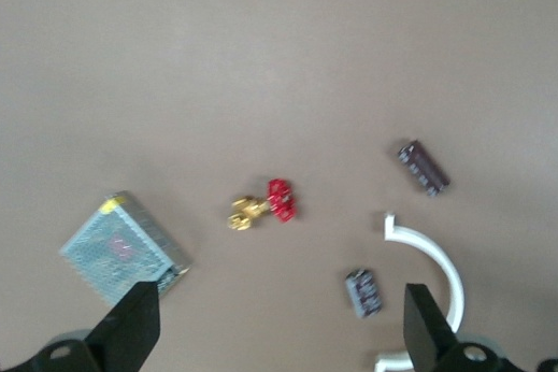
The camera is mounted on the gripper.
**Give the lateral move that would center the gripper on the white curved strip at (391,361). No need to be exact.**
right: 11 cm

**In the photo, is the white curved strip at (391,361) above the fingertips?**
no

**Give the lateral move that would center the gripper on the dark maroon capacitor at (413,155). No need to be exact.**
right: 13 cm

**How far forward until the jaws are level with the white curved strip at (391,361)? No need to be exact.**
roughly 30 cm

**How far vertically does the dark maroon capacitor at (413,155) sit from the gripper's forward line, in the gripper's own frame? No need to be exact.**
up: 3 cm

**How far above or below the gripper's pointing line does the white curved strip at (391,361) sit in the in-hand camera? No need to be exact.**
down: 21 cm

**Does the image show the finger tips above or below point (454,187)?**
below

